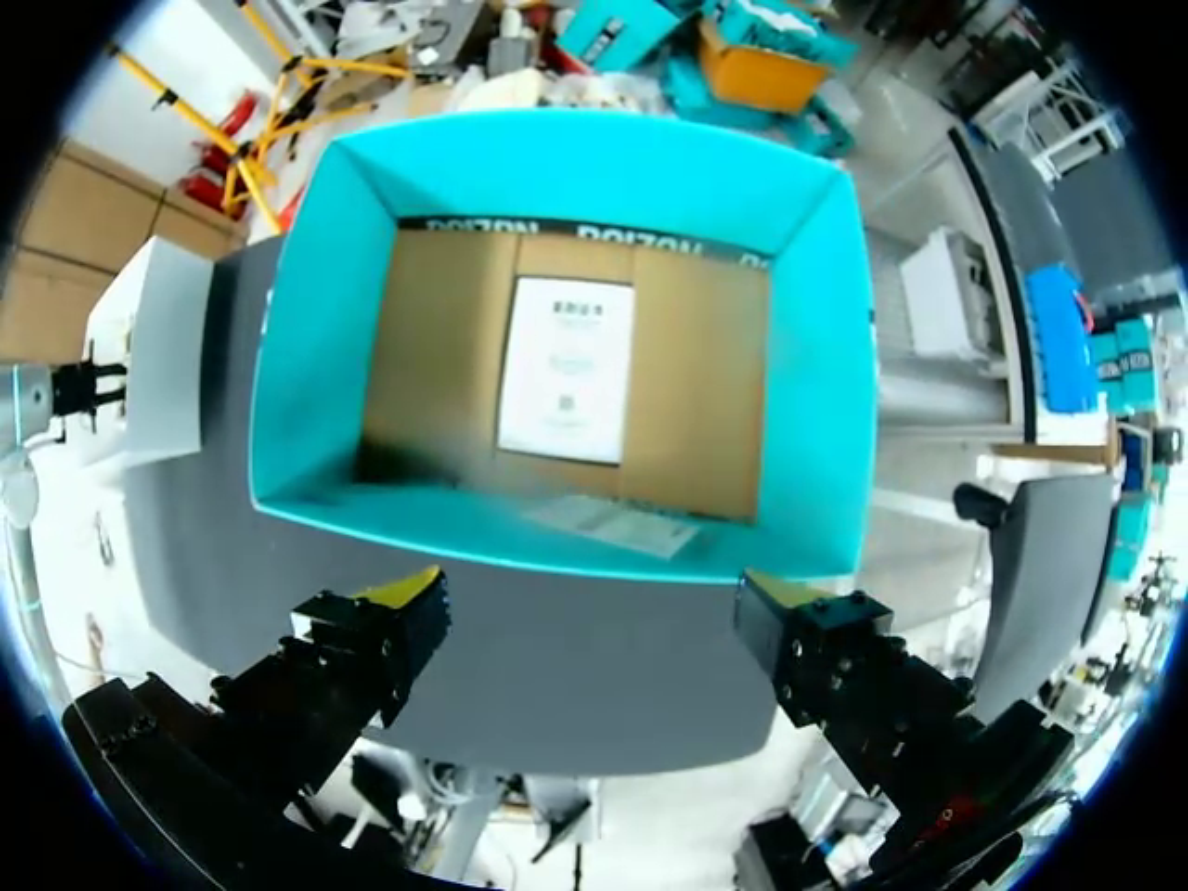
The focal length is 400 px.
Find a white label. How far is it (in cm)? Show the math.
Position in the image: (567, 362)
Endpoints: (558, 457), (574, 281)
Size in the image = √((574 − 558)² + (457 − 281)²) = 177 px
Real size ≈ 16.1 cm
Distance from the camera = focal length × real size / size in the image = 400 × 16.1 / 177 = 36.4 cm
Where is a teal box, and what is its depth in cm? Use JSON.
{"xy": [789, 212], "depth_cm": 25.6}
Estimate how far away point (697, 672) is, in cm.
35.3
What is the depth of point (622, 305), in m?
0.34
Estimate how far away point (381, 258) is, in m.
0.32
